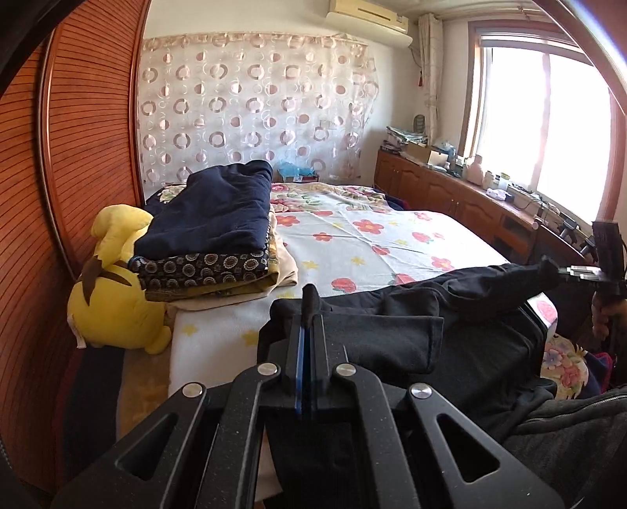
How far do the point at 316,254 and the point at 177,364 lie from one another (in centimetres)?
26.5

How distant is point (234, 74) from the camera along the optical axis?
58.96 inches

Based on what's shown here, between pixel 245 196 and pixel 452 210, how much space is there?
163.8 centimetres

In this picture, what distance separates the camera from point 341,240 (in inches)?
17.37

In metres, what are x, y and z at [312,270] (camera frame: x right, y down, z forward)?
(0.006, 0.011, 0.351)

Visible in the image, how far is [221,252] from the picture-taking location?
10.45 inches

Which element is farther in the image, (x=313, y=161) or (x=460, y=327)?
(x=313, y=161)

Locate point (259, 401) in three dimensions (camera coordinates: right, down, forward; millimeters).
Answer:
(-15, 42, 64)

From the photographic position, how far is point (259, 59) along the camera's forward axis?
1.471 m

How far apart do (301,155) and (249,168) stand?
71.87 inches

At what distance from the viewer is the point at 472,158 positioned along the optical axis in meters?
1.474

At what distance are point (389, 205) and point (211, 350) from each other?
1.419 metres

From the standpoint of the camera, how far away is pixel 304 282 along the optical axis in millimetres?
324

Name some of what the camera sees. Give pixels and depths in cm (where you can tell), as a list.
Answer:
- bed (372, 243): 44.3 cm
- wooden wardrobe (78, 157)
- black garment (412, 337)

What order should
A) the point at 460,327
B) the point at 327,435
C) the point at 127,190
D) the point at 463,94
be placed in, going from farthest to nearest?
the point at 463,94, the point at 127,190, the point at 460,327, the point at 327,435

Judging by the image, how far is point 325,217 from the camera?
0.520 meters

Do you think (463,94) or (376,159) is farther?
(376,159)

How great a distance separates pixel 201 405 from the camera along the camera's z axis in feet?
0.198
